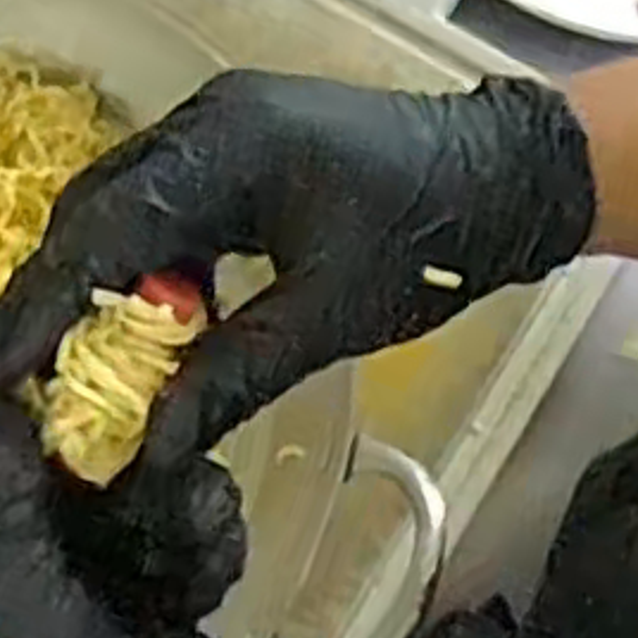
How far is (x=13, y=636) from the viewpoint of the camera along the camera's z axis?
29.9 centimetres

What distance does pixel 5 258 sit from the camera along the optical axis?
512 millimetres

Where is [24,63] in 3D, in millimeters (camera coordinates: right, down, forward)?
(-119, -104, 539)

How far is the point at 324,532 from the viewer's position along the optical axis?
498 mm

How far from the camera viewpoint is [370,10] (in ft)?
1.86

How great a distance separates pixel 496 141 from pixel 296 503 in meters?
0.20

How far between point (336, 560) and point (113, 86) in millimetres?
206

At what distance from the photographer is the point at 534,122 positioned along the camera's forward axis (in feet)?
1.09

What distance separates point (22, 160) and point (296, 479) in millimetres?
162

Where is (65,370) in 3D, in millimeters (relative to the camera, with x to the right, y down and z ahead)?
(-57, 11, 306)

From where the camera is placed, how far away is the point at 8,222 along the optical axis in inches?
20.26

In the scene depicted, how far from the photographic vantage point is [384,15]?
22.30 inches

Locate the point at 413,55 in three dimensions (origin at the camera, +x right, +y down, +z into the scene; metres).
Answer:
(0.040, -0.112, 0.564)

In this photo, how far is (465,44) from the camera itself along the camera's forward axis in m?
0.56

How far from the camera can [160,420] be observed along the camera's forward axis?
0.31m
